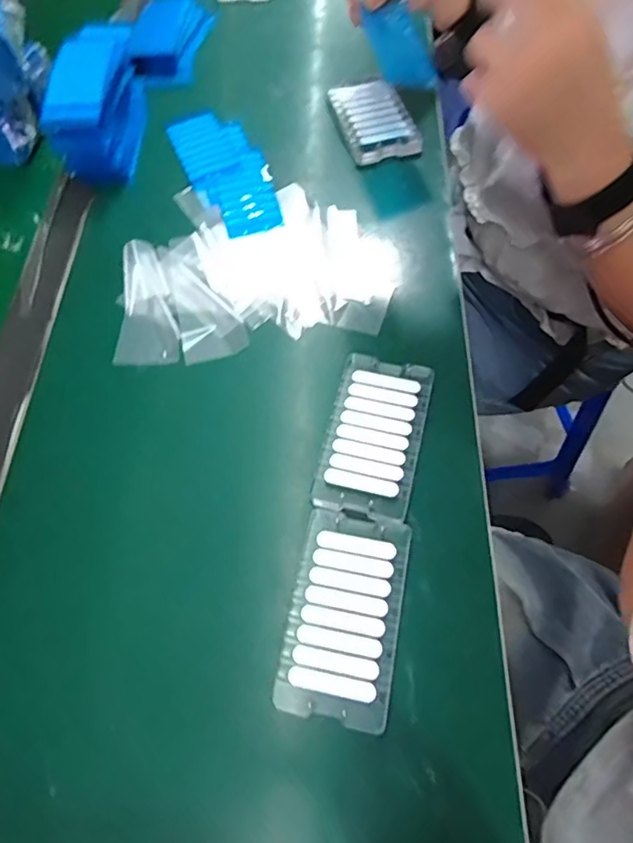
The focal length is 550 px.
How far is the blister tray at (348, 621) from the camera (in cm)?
34.3
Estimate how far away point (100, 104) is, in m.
0.513
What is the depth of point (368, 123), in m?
0.557
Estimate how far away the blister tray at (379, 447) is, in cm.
39.7
